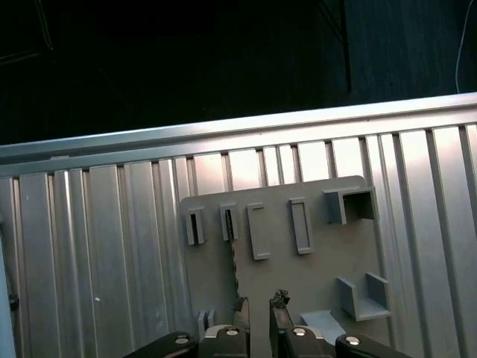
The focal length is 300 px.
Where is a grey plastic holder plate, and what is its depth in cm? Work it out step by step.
Position in the image: (288, 247)
Endpoints: (188, 279), (379, 259)
Span in pixels = sqrt((379 - 188)^2 + (279 - 259)^2) = 192 px
True span: about 21.2 cm
Distance from the camera = focal length * true span / span in pixels = 300 * 21.2 / 192 = 33.1 cm
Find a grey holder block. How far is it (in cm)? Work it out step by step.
Position in the image: (371, 307)
Endpoints: (339, 300), (387, 292)
Span in pixels = sqrt((387 - 339)^2 + (300 - 292)^2) = 49 px
True span: about 4.9 cm
Distance from the camera = focal length * true span / span in pixels = 300 * 4.9 / 49 = 30.0 cm
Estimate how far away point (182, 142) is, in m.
0.341
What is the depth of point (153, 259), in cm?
32.6
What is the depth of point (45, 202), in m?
0.329
